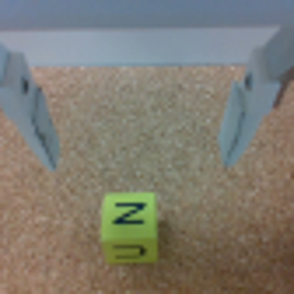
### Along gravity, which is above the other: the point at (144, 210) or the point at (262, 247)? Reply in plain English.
It's the point at (144, 210).

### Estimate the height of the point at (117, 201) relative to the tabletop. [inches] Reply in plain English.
It's 1.3 inches up.

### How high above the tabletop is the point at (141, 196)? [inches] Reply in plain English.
It's 1.3 inches up.

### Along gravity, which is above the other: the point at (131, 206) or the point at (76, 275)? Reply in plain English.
The point at (131, 206) is higher.

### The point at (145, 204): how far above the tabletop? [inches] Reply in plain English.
Its height is 1.3 inches.

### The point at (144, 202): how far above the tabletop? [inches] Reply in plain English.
It's 1.3 inches up.

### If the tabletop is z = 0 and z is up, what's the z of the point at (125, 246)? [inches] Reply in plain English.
Its height is 0.9 inches.

